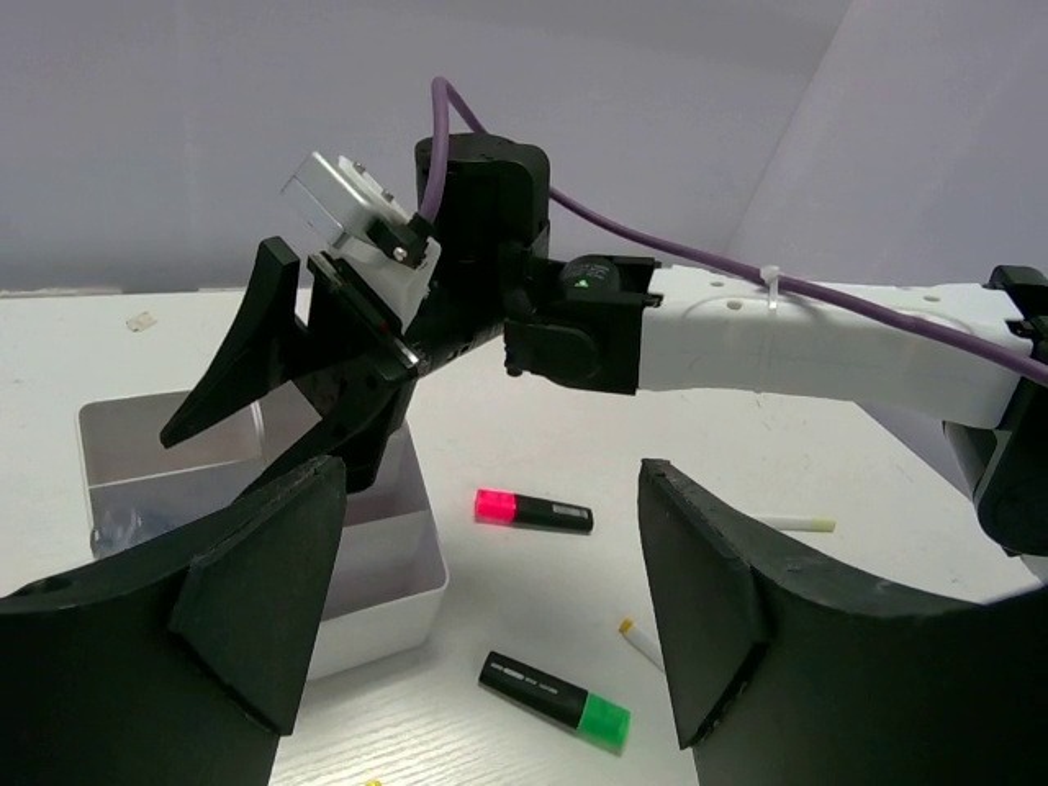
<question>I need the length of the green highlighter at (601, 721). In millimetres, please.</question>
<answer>Approx. 106 mm</answer>
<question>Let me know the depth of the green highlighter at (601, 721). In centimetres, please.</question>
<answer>Approx. 42.4 cm</answer>
